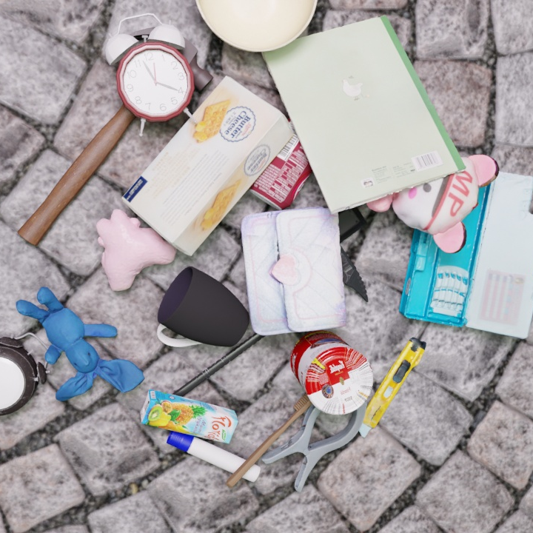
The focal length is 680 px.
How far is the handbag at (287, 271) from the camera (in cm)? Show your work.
Opposite edges: (288, 209), (300, 332)
Physical span parallel to the image plane ≈ 16.0 cm
Span in the image = √((300 - 288)² + (332 - 209)²) = 124 px
Distance = focal length · physical span / span in the image = 680 · 16.0 / 124 = 87.7 cm
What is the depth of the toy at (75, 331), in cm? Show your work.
Opposite edges: (41, 287), (87, 390)
Physical span parallel to the image plane ≈ 14.4 cm
Span in the image = √((87 - 41)² + (390 - 287)²) = 113 px
Distance = focal length · physical span / span in the image = 680 · 14.4 / 113 = 86.7 cm
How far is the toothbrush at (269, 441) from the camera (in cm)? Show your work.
Opposite edges: (308, 398), (228, 486)
Physical span parallel to the image plane ≈ 16.4 cm
Span in the image = √((308 - 228)² + (486 - 398)²) = 119 px
Distance = focal length · physical span / span in the image = 680 · 16.4 / 119 = 93.7 cm
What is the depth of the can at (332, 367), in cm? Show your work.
Opposite edges: (291, 369), (371, 369)
Physical span parallel to the image plane ≈ 10.7 cm
Span in the image = 371 - 291 = 80 px
Distance = focal length · physical span / span in the image = 680 · 10.7 / 80 = 90.9 cm
